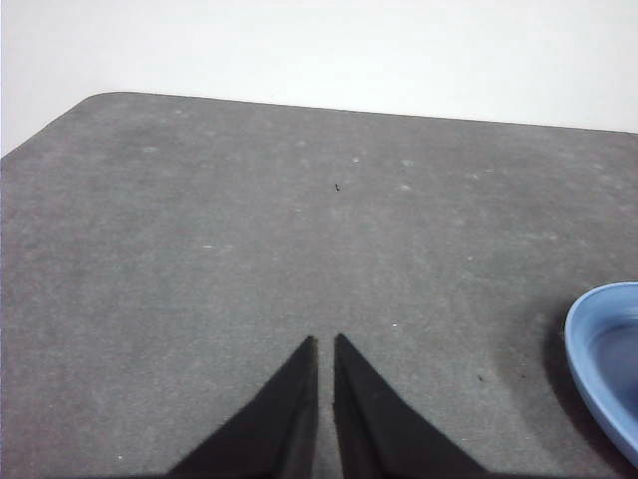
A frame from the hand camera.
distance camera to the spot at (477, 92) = 71.7 centimetres.
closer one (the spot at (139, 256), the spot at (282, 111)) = The spot at (139, 256).
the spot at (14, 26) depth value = 63.4 centimetres.
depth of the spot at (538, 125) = 75.2 centimetres.
